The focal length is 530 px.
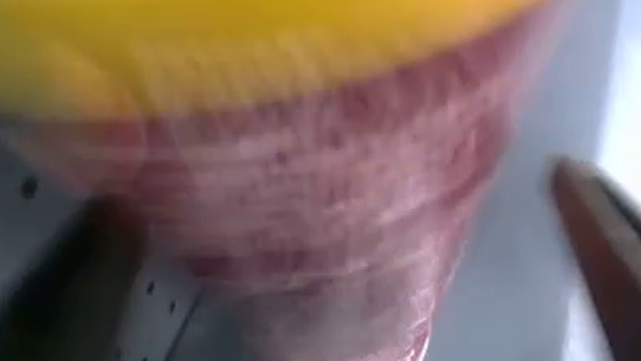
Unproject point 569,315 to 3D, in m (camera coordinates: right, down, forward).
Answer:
(0.101, 0.055, 0.210)

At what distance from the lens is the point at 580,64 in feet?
0.93

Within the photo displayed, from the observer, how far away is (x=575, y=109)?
26.7cm

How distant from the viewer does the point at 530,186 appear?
0.24 m

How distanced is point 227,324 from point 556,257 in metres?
0.14

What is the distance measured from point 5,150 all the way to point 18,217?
0.058ft

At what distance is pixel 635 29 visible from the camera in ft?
0.97

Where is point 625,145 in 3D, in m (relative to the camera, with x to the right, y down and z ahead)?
(0.147, -0.017, 0.254)

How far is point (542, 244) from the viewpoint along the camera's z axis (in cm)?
22.8

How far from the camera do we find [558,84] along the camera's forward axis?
0.910ft

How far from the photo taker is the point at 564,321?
0.21m

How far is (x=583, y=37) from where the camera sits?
0.29 m

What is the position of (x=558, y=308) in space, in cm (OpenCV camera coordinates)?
(9.7, 5.2, 21.2)

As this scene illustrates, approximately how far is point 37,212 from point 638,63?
0.958 ft

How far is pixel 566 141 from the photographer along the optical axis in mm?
257
